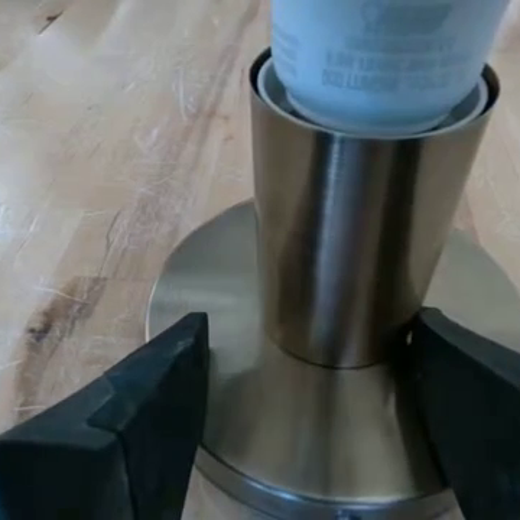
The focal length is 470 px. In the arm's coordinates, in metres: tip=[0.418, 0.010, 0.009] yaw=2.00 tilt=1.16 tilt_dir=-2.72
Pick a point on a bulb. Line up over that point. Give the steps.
Bulb: pixel (377, 58)
Going straight down, the gripper lands at: (306, 340)
Error right in the image ~ 0.002 m
Error up in the image ~ -0.005 m (as if seen from straight overhead; perspective puts the point's pixel above the landing spot)
Image right, in the arm's axes = (cos(yaw), sin(yaw)) = (cos(2.00), sin(2.00)) = (-0.416, 0.909)
Image up, in the arm's axes = (-sin(yaw), cos(yaw)) = (-0.909, -0.416)
Move = error right * image right + error up * image up = 0.002 * (-0.416, 0.909) + (-0.005) * (-0.909, -0.416) = (0.004, 0.004) m
New position = tip + move = (0.418, 0.010) + (0.004, 0.004) = (0.422, 0.014) m
Distance to move = sqrt(0.004**2 + 0.004**2) = 0.006 m
Lined up before moving (within 0.02 m)? 0.006 < 0.02, so yes
